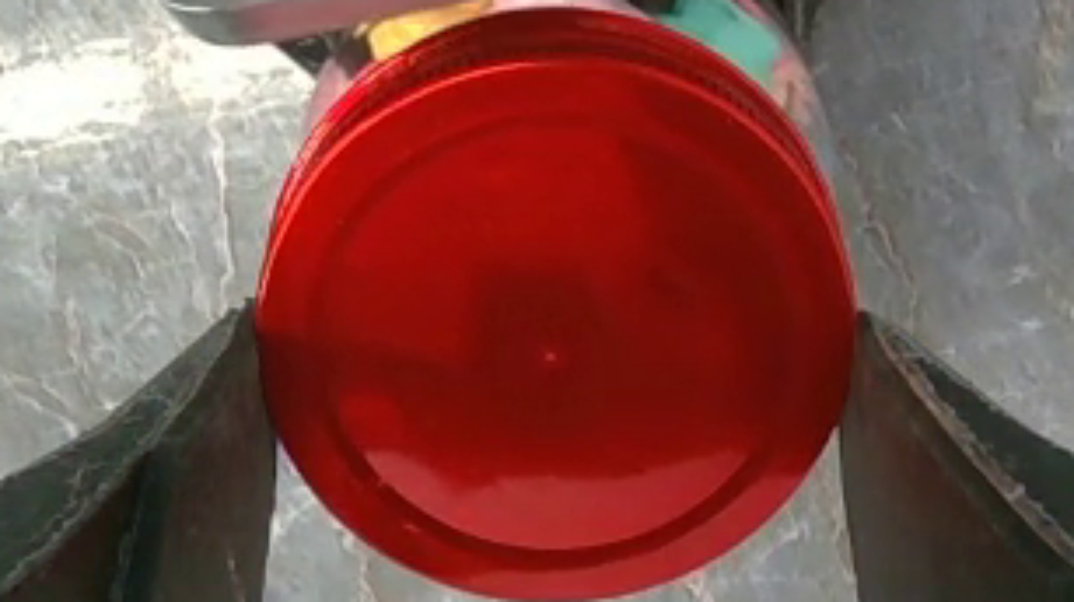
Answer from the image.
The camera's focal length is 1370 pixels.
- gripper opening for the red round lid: 6.2 centimeters
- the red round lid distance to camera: 14.4 centimeters
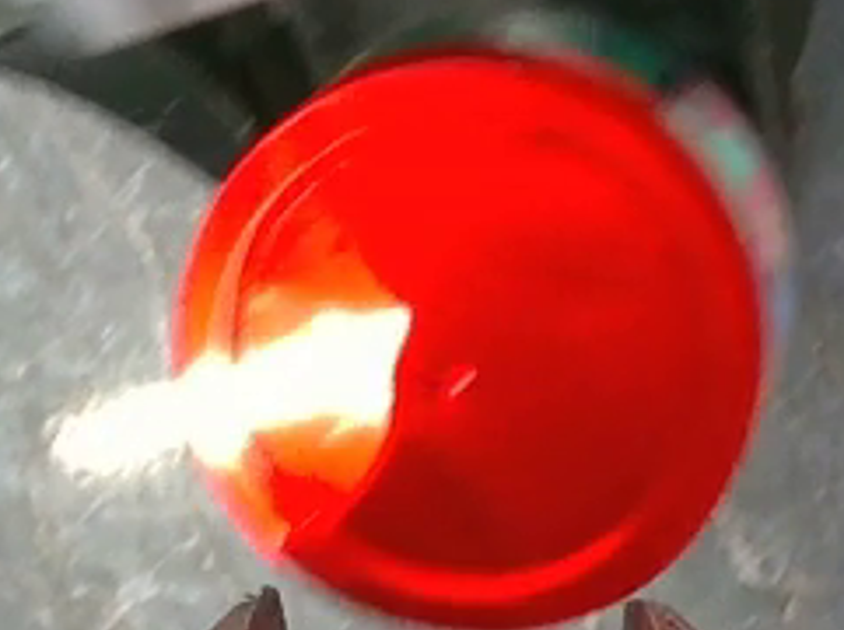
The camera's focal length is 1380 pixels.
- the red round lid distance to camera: 14.1 centimeters
